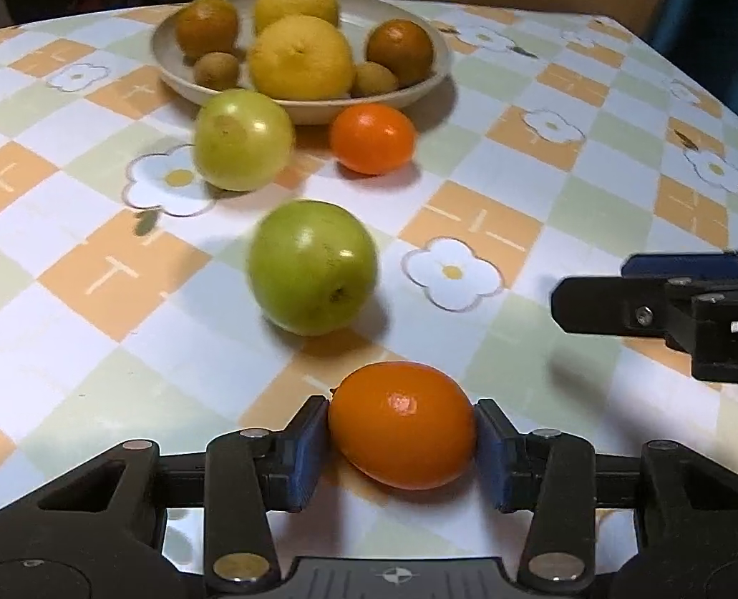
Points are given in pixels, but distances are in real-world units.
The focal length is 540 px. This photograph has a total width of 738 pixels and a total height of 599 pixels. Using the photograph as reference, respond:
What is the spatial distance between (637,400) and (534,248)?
88mm

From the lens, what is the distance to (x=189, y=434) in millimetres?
165

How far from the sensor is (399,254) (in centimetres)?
23.1

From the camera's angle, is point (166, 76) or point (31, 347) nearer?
point (31, 347)

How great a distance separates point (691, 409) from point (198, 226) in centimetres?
22.8

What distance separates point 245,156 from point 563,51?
1.155ft

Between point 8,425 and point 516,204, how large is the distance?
25.0cm

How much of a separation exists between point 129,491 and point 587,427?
0.163 metres

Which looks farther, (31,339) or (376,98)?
(376,98)

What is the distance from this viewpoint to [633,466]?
96mm

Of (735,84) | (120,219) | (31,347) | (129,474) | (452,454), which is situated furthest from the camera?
(735,84)

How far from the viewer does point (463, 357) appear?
20.1 cm

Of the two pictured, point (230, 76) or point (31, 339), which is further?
point (230, 76)

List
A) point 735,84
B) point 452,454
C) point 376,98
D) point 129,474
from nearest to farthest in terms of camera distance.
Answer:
point 129,474
point 452,454
point 376,98
point 735,84

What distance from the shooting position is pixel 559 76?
1.263 ft

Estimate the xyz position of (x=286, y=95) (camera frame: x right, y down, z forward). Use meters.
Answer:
(-0.041, -0.100, 0.249)

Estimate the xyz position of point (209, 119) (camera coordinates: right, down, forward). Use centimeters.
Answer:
(-6.9, -7.6, 21.2)

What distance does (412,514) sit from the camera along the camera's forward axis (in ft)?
0.521

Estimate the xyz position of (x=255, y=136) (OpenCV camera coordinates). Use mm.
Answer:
(-48, -68, 216)

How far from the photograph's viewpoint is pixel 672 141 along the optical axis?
34.6cm

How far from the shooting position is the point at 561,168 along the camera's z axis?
29.5 cm

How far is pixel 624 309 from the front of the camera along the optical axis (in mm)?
149

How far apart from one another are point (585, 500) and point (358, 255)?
0.118 m
